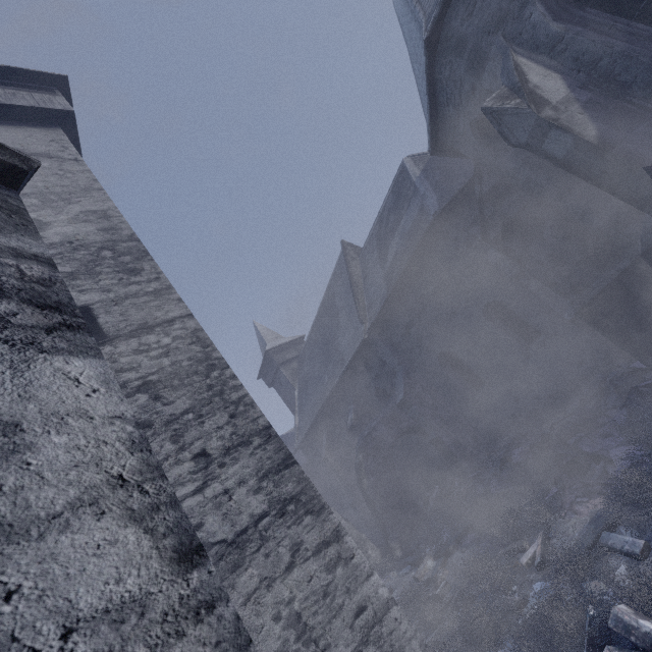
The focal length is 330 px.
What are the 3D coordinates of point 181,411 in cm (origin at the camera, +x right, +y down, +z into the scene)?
(-197, 116, 445)

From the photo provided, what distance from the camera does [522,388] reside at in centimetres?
1141

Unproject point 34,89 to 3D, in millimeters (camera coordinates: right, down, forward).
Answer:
(-7631, -6193, 8523)

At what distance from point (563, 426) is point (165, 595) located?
29.0 feet

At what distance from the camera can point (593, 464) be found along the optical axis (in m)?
6.21

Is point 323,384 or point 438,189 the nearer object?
point 438,189

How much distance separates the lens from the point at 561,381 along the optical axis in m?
10.4

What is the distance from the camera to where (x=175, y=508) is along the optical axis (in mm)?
890

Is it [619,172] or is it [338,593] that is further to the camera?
[619,172]

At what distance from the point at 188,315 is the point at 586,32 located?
24.4 ft

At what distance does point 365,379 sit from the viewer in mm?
16688

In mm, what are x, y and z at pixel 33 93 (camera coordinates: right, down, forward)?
(-7405, -5885, 8242)

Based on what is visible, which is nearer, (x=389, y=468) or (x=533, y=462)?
(x=533, y=462)

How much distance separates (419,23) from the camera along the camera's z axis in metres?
6.79

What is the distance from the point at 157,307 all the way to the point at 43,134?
624cm

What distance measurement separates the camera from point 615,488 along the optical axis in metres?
4.70

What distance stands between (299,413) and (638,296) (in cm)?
2221

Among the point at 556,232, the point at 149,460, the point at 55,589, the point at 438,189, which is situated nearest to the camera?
the point at 55,589

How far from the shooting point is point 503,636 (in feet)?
14.0

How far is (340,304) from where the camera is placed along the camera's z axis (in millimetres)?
19484

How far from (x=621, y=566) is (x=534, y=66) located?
7.08 m

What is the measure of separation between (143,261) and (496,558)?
845 cm

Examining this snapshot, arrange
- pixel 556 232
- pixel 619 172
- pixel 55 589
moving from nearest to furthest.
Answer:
1. pixel 55 589
2. pixel 619 172
3. pixel 556 232
